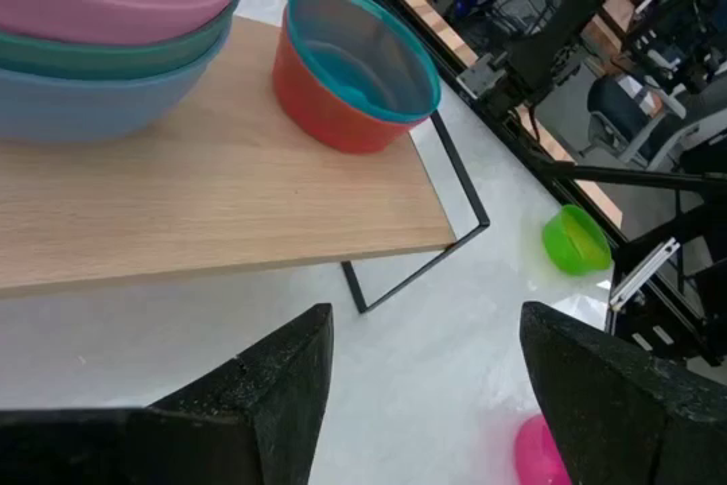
Before grasping the red bowl seen at (337, 128), what lateral and vertical alignment move is needed?
=> Approximately 4.3cm to the left and 3.1cm up.
